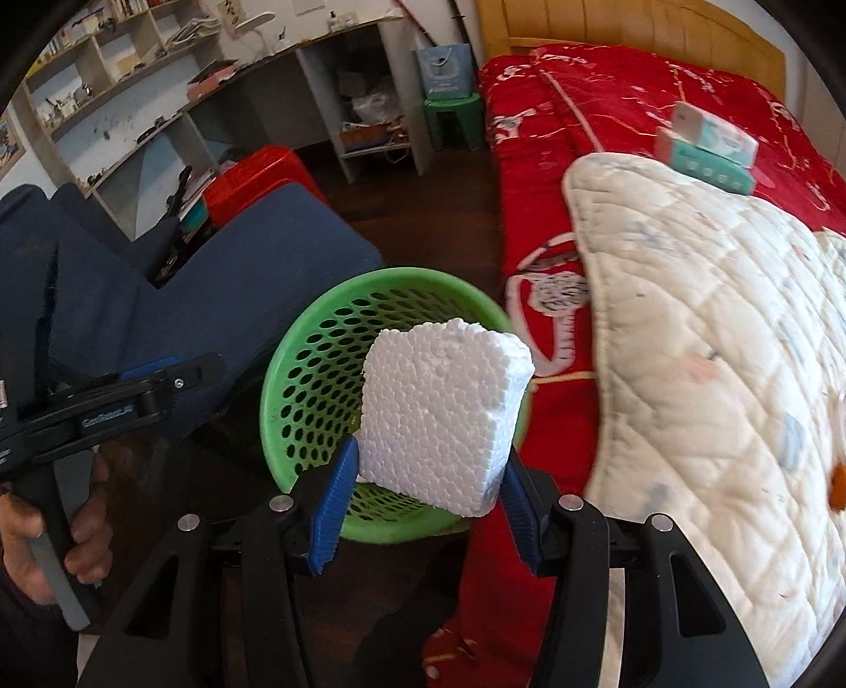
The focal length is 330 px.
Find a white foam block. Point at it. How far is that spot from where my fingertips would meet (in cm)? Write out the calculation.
Where the fingertips would meet: at (425, 449), depth ≈ 12.9 cm
White foam block: at (444, 390), depth ≈ 10.2 cm
Forward = object depth − fingertip depth = 10.2 − 12.9 = -2.7 cm
Right of the fingertips ≈ 0.6 cm
Down from the fingertips ≈ -2.7 cm
Distance = √(forward² + right² + down²) = √((-2.7)² + 0.6² + (-2.7)²) = 3.9 cm
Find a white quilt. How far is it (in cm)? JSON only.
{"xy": [674, 275], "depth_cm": 18.6}
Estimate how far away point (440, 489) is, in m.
0.097
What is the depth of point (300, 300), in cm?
39.0
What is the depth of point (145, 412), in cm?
10.1
